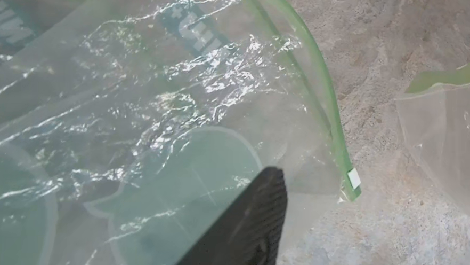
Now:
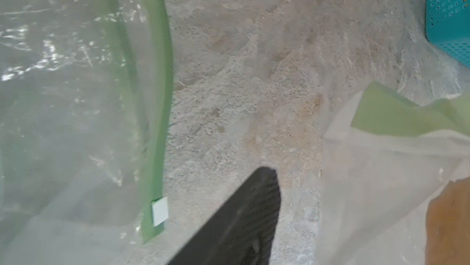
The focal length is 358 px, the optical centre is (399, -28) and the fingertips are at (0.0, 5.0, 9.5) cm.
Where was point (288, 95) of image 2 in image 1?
[422, 85]
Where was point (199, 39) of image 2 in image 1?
[344, 61]
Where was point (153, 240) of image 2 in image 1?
[357, 202]
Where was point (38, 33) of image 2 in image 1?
[252, 69]
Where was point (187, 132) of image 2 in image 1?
[357, 126]
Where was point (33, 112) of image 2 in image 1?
[264, 121]
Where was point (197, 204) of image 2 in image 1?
[379, 175]
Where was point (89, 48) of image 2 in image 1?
[279, 71]
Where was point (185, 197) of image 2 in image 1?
[370, 171]
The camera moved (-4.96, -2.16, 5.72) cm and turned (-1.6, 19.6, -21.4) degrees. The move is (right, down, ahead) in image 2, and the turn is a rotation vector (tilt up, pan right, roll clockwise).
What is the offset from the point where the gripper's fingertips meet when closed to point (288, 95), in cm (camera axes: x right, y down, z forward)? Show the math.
In image 1: (422, 85)
Lens distortion: small
With the camera's turn undone = (422, 85) rotated by (1.6, -19.6, 21.4) degrees = (256, 57)
Parallax in y = 57 − 95 = -38 px
Pixels from centre = 57 − (-28) = 85 px
Depth = (focal length × move down − pixels from centre × move ahead) / parallax = (358 × (-2.16) − 85 × 5.72) / (-38) = (-773.28 − 486.2) / (-38) = -1259.48 / (-38) = 33.1 cm
Right of the camera ≈ -10.2 cm
Down from the camera ≈ 10.6 cm
Offset = (right, down, depth) − fingertips = (-10.2, 10.6, 33.1) − (0.0, 5.0, 9.5) = (-10.2, 5.6, 23.6) cm
Between the fingers? no
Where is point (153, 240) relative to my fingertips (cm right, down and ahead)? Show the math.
In image 1: (357, 202)
Lens distortion: small
With the camera's turn undone = (357, 202) rotated by (1.6, -19.6, 21.4) degrees = (131, 162)
Parallax in y = 162 − 240 = -78 px
Pixels from centre = 162 − (-28) = 190 px
Depth = (focal length × move down − pixels from centre × move ahead) / parallax = (358 × (-2.16) − 190 × 5.72) / (-78) = (-773.28 − 1086.8) / (-78) = -1860.08 / (-78) = 23.8 cm
Right of the camera ≈ -16.4 cm
Down from the camera ≈ 16.7 cm
Offset = (right, down, depth) − fingertips = (-16.4, 16.7, 23.8) − (0.0, 5.0, 9.5) = (-16.4, 11.7, 14.3) cm
Between the fingers? no
